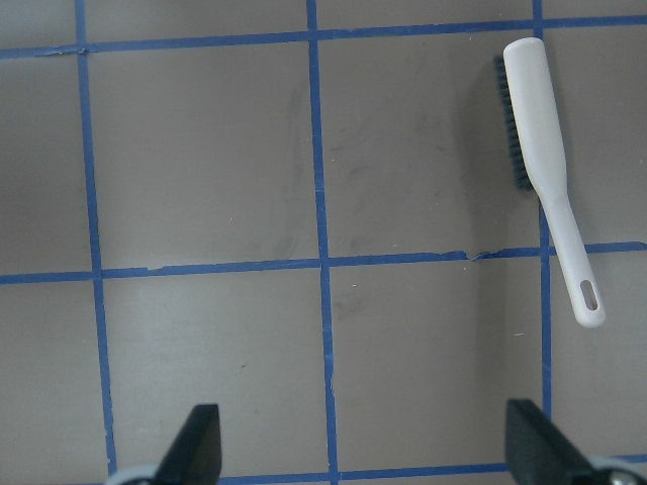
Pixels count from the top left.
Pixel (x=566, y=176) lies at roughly 0.46 meters from the camera.
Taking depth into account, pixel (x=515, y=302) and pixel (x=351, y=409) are 0.22 meters apart.
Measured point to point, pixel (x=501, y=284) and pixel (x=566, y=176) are 0.13 meters apart.
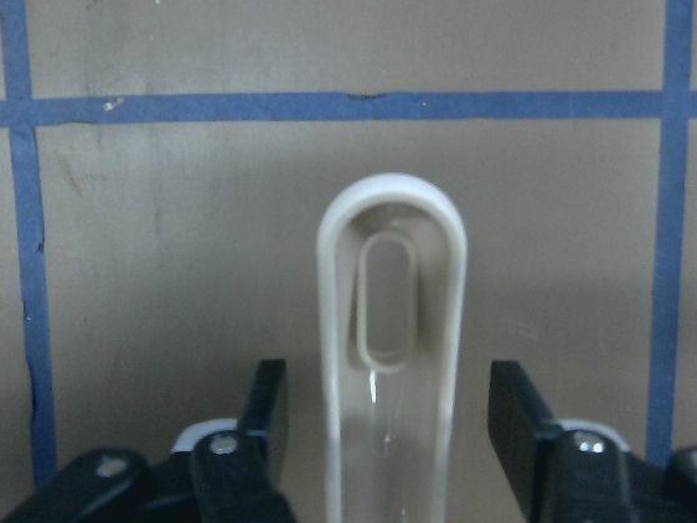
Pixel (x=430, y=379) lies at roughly 0.20 meters from the camera.
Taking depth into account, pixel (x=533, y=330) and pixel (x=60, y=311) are 0.17 meters apart.
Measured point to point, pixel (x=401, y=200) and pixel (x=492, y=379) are 0.06 meters apart.
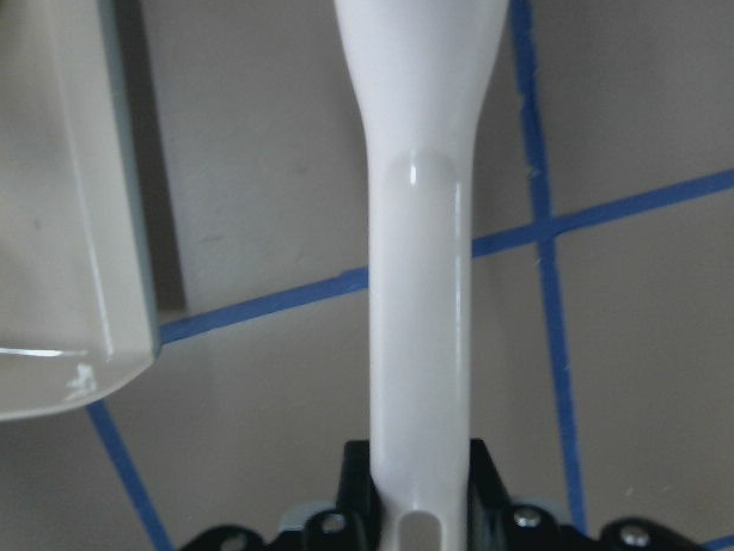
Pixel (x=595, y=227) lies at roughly 0.28 meters from the camera.
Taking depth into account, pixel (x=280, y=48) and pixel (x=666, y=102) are 0.18 meters apart.
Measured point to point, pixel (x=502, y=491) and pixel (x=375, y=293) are 0.06 meters apart.
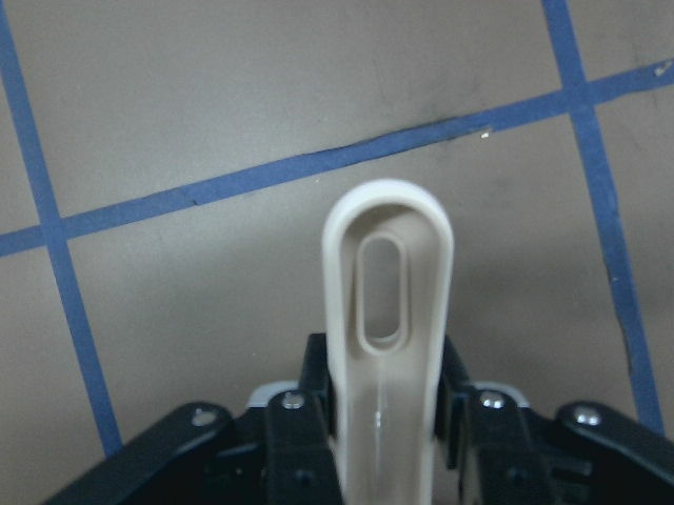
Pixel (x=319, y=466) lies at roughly 0.09 meters from the camera.
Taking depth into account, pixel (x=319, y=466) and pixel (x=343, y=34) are 0.18 meters apart.
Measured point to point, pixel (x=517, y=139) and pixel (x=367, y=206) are 0.11 meters apart.
